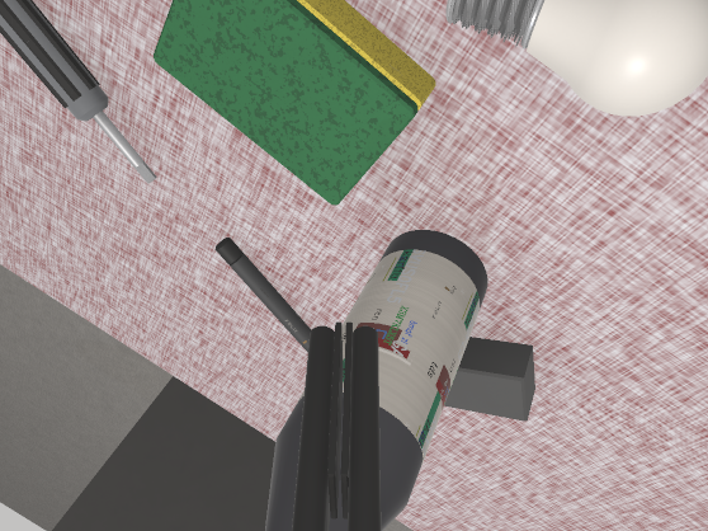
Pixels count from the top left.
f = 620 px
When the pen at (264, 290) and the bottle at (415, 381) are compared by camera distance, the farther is the pen.
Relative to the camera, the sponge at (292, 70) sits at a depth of 0.221 m.
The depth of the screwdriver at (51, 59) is 0.283 m.
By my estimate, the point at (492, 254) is 0.273 m from the camera.
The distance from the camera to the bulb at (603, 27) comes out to 0.160 m.
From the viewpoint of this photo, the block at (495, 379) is 0.290 m away.
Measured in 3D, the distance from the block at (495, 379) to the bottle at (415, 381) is 0.081 m.
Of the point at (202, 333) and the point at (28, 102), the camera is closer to the point at (28, 102).
